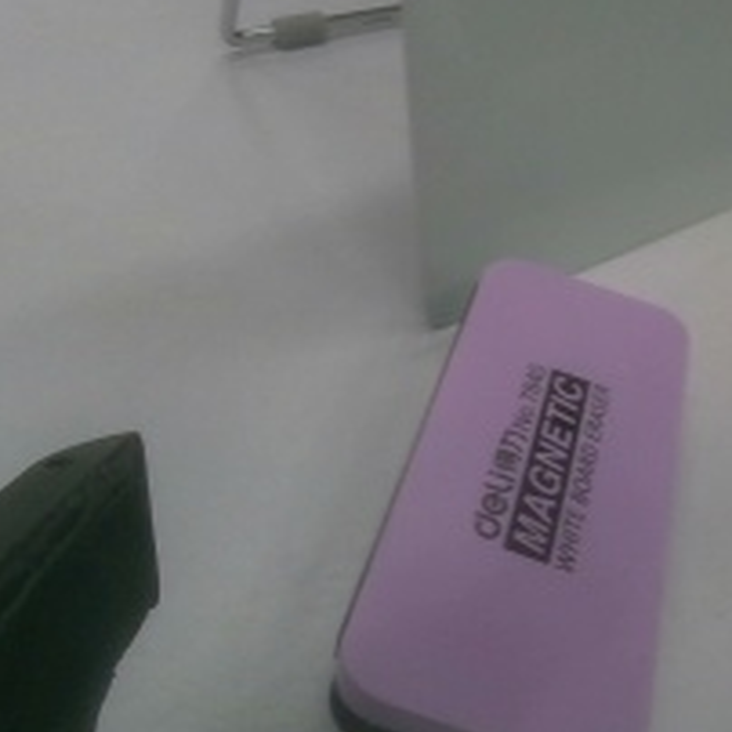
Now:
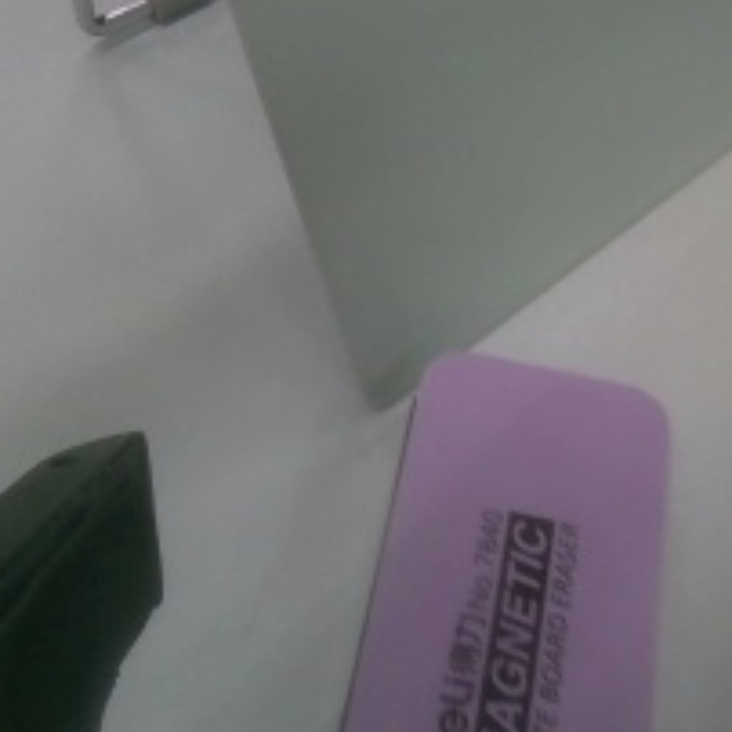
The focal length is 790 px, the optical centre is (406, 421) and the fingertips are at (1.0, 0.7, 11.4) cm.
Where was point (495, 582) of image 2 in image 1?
[536, 413]
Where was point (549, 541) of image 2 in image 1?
[584, 394]
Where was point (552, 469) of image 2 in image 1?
[590, 347]
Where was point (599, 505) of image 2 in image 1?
[630, 378]
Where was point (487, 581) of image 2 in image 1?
[530, 411]
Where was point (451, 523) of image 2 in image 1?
[500, 368]
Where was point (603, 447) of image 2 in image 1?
[635, 340]
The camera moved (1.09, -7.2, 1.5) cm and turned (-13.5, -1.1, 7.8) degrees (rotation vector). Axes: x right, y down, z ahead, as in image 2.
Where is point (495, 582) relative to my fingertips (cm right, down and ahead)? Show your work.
In image 1: (536, 413)
Lens distortion: small
With the camera's turn undone = (536, 413) rotated by (13.5, 1.1, -7.8) degrees = (541, 203)
Shift in y = 203 − 582 = -379 px
Pixels from centre = 203 − 421 = -218 px
Depth = (focal length × move down − pixels from centre × move ahead) ÷ shift = (790 × (-7.2) − (-218) × 1.5) ÷ (-379) = (-5688 − (-327)) ÷ (-379) = -5361 ÷ (-379) = 14.1 cm
Right of the camera = (x − centre x) × depth ÷ focal length = (495 − 406) × 14.1 ÷ 790 = 1.6 cm
Down from the camera = (y − centre y) × depth ÷ focal length = (582 − 421) × 14.1 ÷ 790 = 2.9 cm
Offset = (right, down, depth) − fingertips = (1.6, 2.9, 14.1) − (1.0, 0.7, 11.4) = (0.6, 2.2, 2.7) cm
Would the fingertips close on that exact spot? no
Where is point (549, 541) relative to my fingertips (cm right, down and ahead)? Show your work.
In image 1: (584, 394)
Lens distortion: small
With the camera's turn undone = (584, 394) rotated by (13.5, 1.1, -7.8) degrees = (589, 176)
Shift in y = 176 − 541 = -365 px
Pixels from centre = 176 − 421 = -245 px
Depth = (focal length × move down − pixels from centre × move ahead) ÷ shift = (790 × (-7.2) − (-245) × 1.5) ÷ (-365) = (-5688 − (-367.5)) ÷ (-365) = -5320.5 ÷ (-365) = 14.6 cm
Right of the camera = (x − centre x) × depth ÷ focal length = (549 − 406) × 14.6 ÷ 790 = 2.6 cm
Down from the camera = (y − centre y) × depth ÷ focal length = (541 − 421) × 14.6 ÷ 790 = 2.2 cm
Offset = (right, down, depth) − fingertips = (2.6, 2.2, 14.6) − (1.0, 0.7, 11.4) = (1.6, 1.5, 3.2) cm
Would the fingertips close on that exact spot? no
